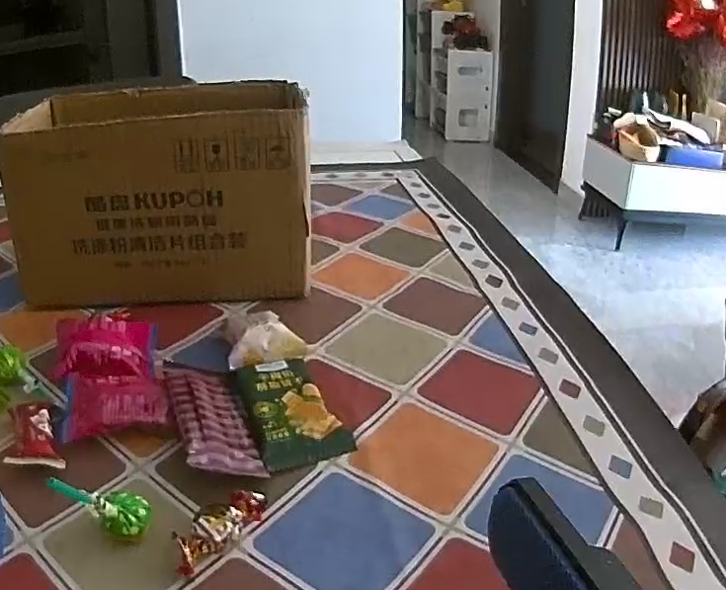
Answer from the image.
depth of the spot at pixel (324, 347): 0.42 m
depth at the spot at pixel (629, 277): 2.23 m
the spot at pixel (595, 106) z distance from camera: 2.54 m
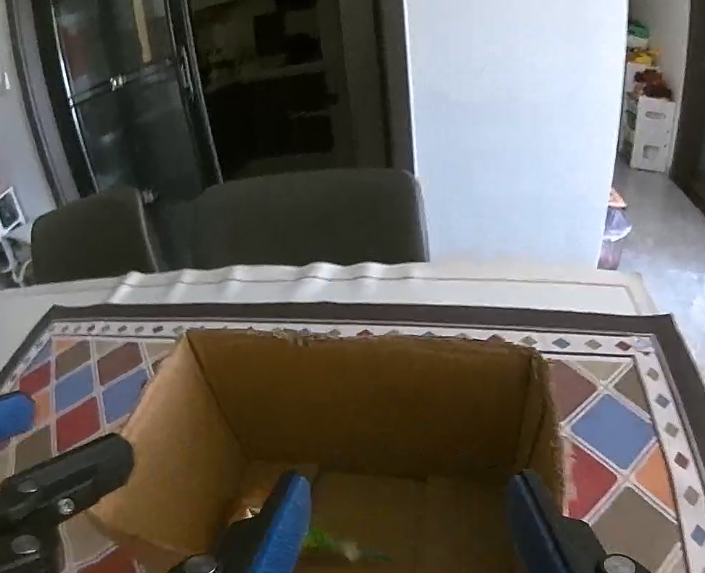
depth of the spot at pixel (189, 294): 0.64 m
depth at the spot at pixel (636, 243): 1.96 m
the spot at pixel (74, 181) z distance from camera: 1.70 m
